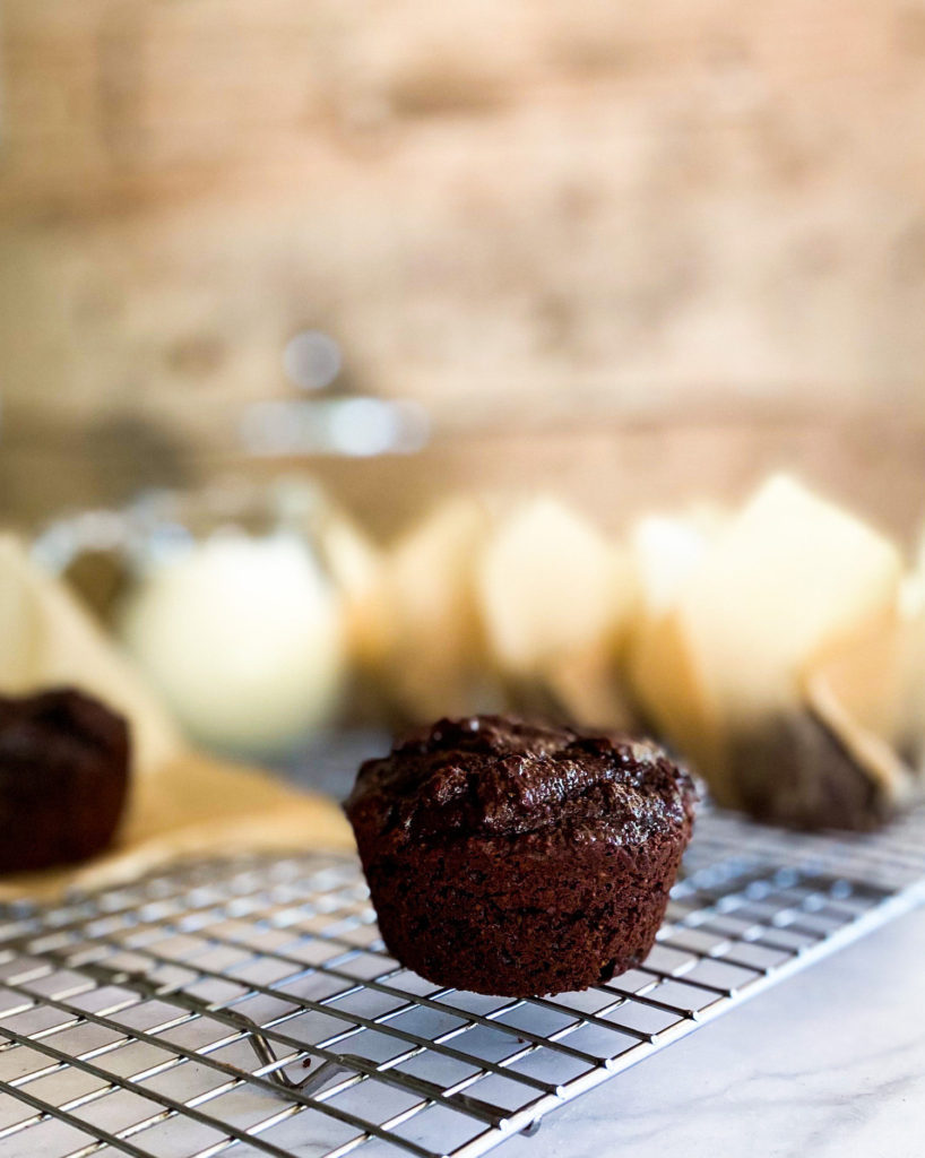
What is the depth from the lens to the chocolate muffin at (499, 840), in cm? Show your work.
Opposite edges: (345, 814), (696, 814)
Real span across the line of sight: about 6.4 cm
Span in the image = 696 - 345 = 351 px
Focal length: about 2140 px
Distance = focal length * real span / span in the image = 2140 * 6.4 / 351 = 39.0 cm
